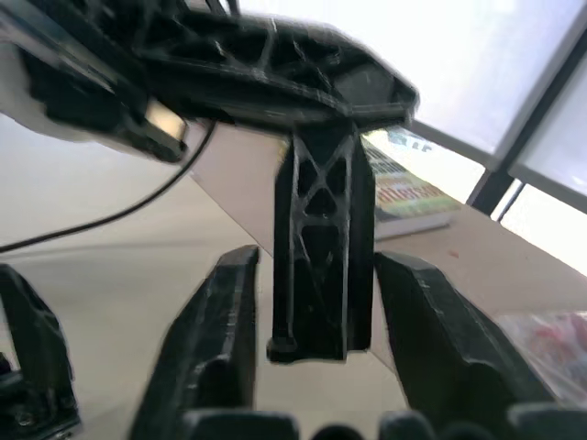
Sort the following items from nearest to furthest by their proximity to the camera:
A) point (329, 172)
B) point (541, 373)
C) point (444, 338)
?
point (444, 338), point (329, 172), point (541, 373)

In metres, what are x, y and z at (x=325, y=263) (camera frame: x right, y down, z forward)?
(0.007, 0.012, 0.087)

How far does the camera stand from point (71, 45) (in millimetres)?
88

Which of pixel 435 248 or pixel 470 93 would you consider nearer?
pixel 435 248

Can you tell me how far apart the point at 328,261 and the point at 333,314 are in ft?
0.042

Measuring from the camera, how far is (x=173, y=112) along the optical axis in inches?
4.12

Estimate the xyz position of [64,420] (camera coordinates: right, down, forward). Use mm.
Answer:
(-93, 81, 140)

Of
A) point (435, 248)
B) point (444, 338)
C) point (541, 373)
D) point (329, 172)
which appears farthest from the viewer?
point (435, 248)

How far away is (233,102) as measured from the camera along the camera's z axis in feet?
0.300

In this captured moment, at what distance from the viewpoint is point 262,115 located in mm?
92

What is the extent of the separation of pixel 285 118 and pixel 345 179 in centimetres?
2.2

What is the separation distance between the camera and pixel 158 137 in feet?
0.358

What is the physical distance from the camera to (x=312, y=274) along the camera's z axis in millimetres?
86

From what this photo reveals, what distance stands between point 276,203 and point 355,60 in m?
0.043

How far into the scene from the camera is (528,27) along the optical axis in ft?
2.283

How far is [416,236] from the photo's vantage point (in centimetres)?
48.1

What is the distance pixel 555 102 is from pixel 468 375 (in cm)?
83.7

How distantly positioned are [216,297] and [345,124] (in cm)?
5.1

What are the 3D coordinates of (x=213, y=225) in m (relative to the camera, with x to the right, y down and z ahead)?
(-0.092, 0.011, 0.391)

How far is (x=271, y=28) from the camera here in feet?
0.305

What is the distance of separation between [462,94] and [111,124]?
837 millimetres

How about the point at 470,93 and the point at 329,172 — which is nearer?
the point at 329,172

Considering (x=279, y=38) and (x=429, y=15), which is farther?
(x=429, y=15)
